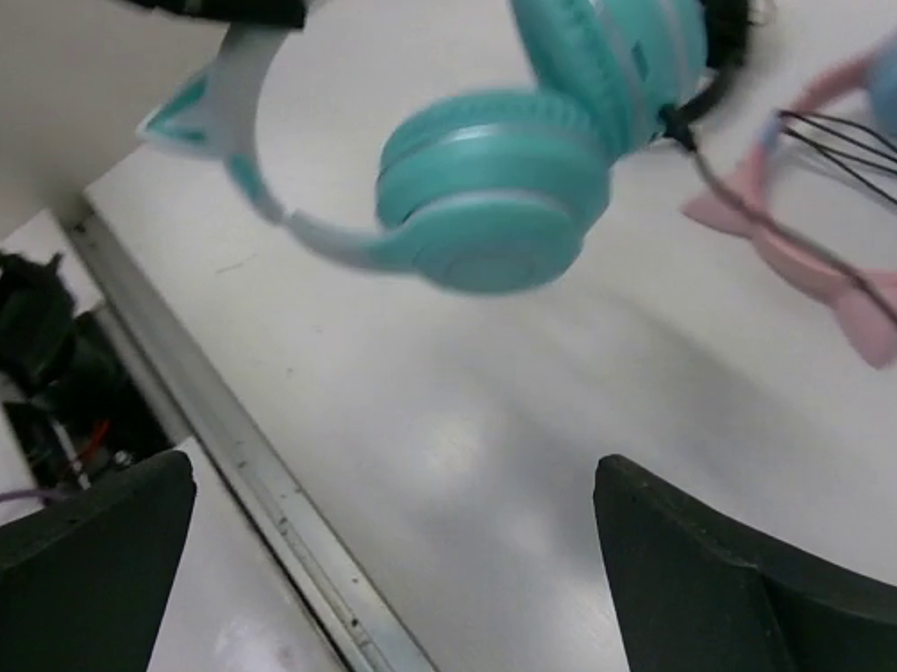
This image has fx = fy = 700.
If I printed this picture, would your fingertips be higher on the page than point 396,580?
Yes.
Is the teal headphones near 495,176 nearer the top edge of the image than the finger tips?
Yes.
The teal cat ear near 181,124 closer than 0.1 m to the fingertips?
No
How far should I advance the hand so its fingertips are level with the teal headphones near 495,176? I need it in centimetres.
12.0 cm or so.
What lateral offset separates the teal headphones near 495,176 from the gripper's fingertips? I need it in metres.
My estimate is 0.031 m right.
